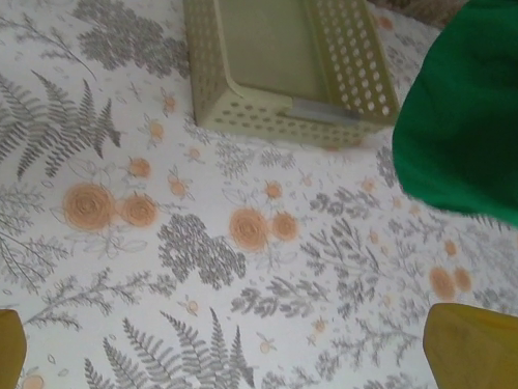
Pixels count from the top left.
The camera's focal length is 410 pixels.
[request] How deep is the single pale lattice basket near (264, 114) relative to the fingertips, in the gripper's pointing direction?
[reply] Something like 29.3 centimeters.
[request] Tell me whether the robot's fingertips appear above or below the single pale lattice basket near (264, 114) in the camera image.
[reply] In the camera image, the robot's fingertips are below the single pale lattice basket near (264, 114).
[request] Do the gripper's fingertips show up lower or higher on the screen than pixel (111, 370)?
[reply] In the shot, the gripper's fingertips appear higher than pixel (111, 370).
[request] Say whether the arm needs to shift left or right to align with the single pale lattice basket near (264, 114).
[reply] Right, no doubt.
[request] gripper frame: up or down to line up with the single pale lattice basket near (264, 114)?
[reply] You'd move down.
